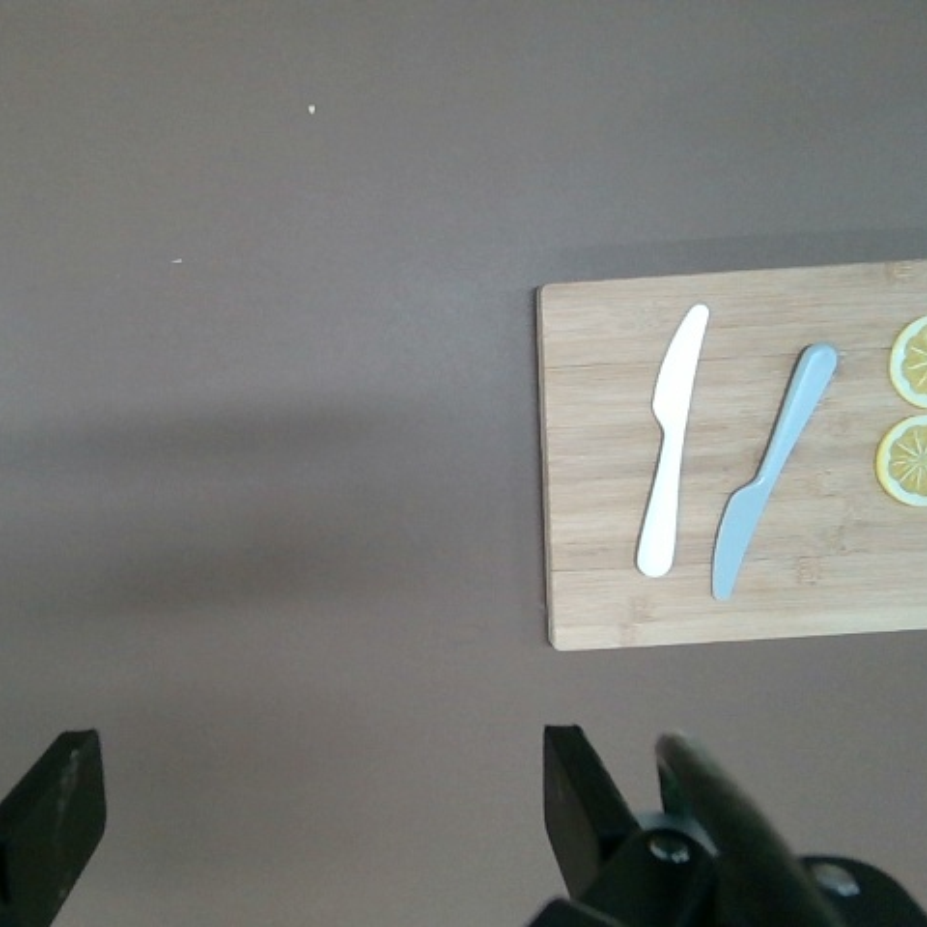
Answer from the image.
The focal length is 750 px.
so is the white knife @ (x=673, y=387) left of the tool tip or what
no
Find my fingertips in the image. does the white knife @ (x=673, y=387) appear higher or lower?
higher
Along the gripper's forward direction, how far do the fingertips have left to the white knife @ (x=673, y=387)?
about 31.3 centimeters
